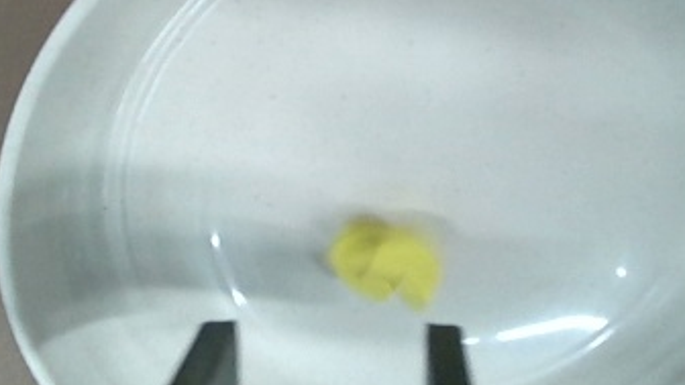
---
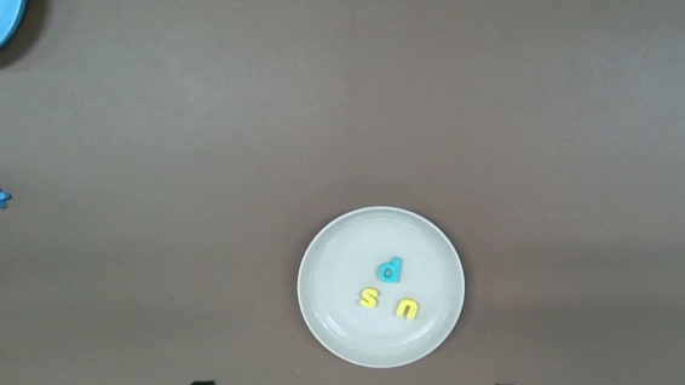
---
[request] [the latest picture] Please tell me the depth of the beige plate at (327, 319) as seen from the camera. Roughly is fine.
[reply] About 578 millimeters.
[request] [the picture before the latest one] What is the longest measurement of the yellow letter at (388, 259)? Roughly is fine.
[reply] About 28 millimeters.
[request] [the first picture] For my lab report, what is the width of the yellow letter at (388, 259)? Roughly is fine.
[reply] About 20 millimeters.
